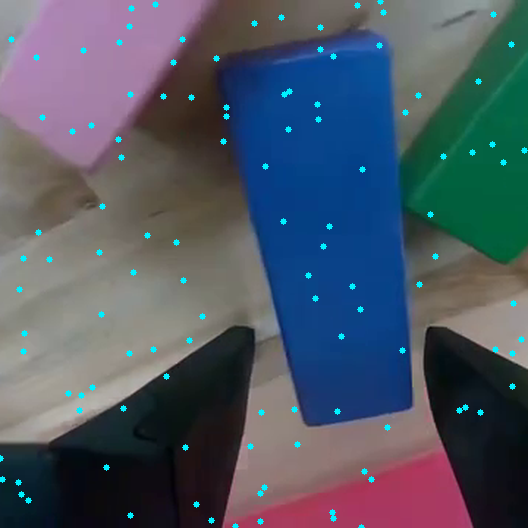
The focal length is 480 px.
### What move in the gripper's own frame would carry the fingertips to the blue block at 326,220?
0.6 centimeters left, 3.7 centimeters up and 2.5 centimeters back

